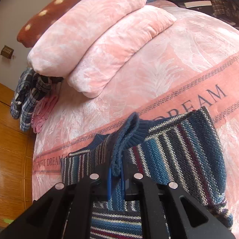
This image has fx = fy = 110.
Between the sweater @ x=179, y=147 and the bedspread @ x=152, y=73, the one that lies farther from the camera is the bedspread.
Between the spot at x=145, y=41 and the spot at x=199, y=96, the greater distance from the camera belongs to the spot at x=145, y=41.
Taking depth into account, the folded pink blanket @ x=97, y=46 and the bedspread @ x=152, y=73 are 0.22 meters apart.
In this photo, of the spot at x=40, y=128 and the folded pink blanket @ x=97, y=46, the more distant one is the spot at x=40, y=128.
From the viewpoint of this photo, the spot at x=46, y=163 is 0.51 meters away.
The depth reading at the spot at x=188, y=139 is 0.18 meters.
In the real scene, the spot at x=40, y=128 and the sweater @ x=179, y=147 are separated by 1.01 meters, point to point.
